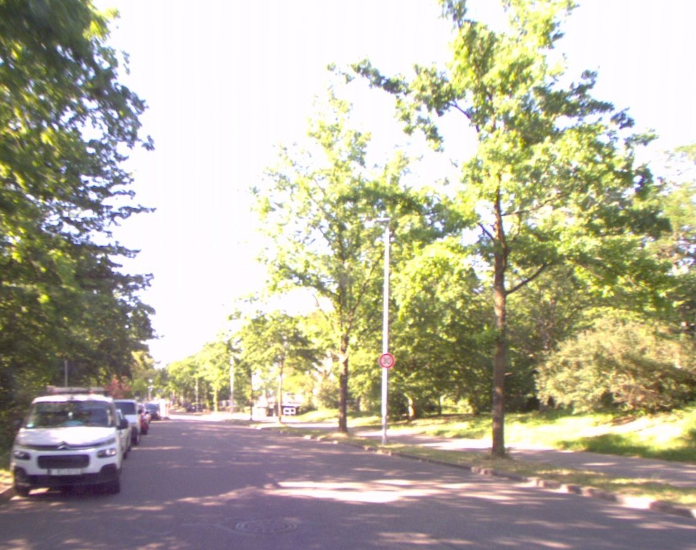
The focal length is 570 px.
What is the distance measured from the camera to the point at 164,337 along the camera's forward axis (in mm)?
42836

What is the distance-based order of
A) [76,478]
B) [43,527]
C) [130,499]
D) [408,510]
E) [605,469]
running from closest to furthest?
[43,527] → [76,478] → [130,499] → [408,510] → [605,469]

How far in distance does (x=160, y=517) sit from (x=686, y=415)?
18.9m

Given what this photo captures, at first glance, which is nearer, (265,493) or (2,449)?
(265,493)

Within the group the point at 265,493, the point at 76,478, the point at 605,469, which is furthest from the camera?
the point at 605,469

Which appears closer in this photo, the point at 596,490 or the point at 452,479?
the point at 596,490

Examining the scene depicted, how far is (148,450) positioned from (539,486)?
12.1m

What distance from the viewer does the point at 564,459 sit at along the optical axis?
63.2 feet

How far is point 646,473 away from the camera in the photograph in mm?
15954

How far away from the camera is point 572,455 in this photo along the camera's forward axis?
794 inches

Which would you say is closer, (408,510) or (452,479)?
(408,510)

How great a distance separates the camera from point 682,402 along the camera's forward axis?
20104 mm

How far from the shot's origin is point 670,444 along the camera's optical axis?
19436 mm

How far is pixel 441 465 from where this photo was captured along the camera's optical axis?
54.3 ft

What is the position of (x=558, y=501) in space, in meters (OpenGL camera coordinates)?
(4.09, -4.56, -11.84)

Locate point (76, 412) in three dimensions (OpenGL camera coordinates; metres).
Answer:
(-4.96, -2.39, -9.29)

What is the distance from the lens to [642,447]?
19.8 m

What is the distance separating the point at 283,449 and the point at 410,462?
18.6ft

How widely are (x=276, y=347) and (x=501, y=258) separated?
27.4m

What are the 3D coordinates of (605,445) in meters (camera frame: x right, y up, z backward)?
(8.45, -5.95, -20.87)

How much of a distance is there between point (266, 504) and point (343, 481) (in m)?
4.05

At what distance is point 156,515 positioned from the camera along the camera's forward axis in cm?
755

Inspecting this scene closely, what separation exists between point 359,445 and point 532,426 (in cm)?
892
